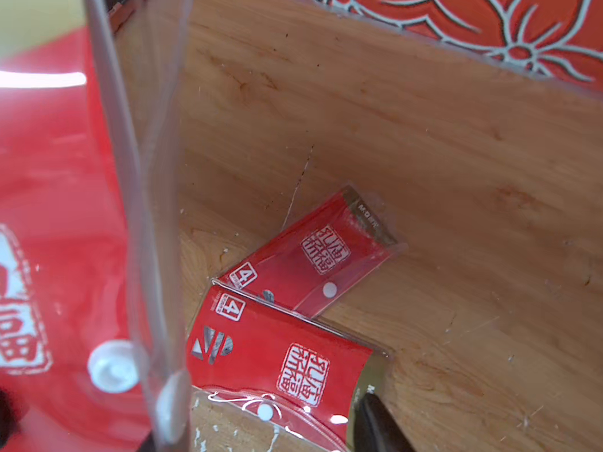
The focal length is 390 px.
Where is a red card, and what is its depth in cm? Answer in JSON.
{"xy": [335, 245], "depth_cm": 37.1}
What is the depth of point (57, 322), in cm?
8.2
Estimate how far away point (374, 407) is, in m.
0.09
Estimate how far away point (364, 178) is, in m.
0.41
